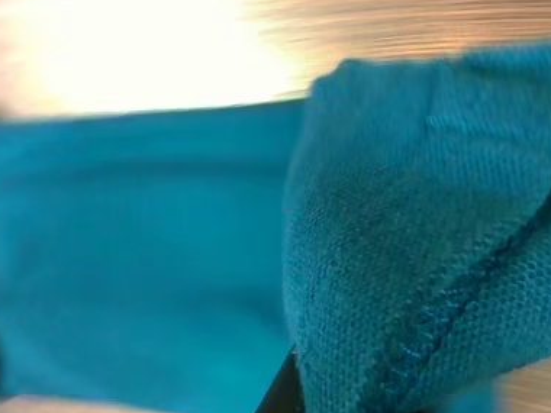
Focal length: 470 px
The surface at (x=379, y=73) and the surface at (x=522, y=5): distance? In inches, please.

approximately 2.5 inches

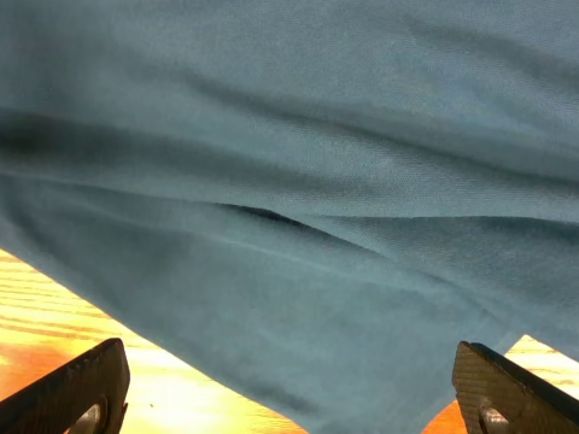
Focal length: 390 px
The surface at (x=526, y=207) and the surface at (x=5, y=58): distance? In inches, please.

approximately 12.2 inches

